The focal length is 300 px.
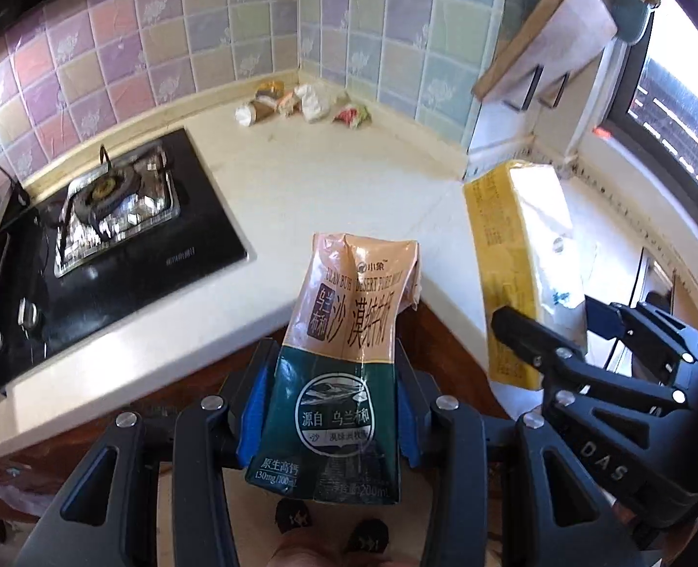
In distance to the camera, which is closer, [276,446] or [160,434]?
[160,434]

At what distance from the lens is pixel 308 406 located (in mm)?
106

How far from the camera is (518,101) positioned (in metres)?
0.349

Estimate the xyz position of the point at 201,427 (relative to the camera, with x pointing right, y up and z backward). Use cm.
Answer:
(-4.1, -4.1, -7.0)

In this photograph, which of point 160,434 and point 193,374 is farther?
point 193,374

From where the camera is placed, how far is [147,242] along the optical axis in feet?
1.104

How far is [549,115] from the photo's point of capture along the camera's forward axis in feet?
1.570

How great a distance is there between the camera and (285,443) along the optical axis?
0.097 meters

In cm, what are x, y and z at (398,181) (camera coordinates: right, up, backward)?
(7.8, 15.6, -44.1)

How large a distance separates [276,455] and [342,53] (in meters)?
0.703

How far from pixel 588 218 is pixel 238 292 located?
66.8 cm

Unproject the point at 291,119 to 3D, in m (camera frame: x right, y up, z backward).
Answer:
(-0.114, 0.332, -0.537)

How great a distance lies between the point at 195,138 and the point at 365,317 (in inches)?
22.51

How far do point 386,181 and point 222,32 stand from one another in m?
0.557

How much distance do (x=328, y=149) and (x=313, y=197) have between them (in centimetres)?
13.2

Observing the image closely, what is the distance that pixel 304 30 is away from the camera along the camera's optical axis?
0.555 metres

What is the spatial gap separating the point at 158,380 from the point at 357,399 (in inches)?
10.74

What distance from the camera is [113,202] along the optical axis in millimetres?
335

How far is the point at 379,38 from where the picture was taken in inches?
16.75

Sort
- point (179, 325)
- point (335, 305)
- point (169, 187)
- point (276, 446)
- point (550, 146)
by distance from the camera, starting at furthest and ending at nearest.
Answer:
point (550, 146) → point (169, 187) → point (179, 325) → point (335, 305) → point (276, 446)

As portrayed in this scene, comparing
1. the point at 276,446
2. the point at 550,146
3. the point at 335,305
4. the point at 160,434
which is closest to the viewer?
the point at 160,434

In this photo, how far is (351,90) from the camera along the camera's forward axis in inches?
22.06

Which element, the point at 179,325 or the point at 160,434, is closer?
the point at 160,434
